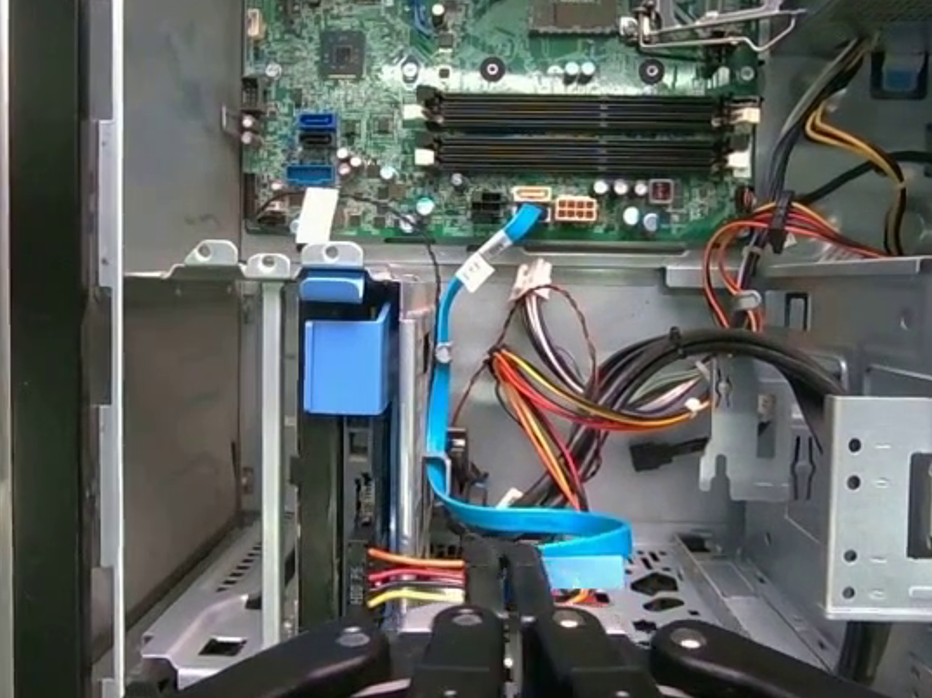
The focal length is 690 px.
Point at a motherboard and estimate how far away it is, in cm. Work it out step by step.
Position in the image: (452, 70)
Endpoints: (245, 64), (757, 64)
Apparent size = 757 - 245 = 512 px
True size ≈ 24.1 cm
Depth = focal length * true size / apparent size = 690 * 24.1 / 512 = 32.5 cm
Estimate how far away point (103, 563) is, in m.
0.185
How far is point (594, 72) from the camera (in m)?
0.322
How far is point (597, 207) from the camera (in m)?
0.319
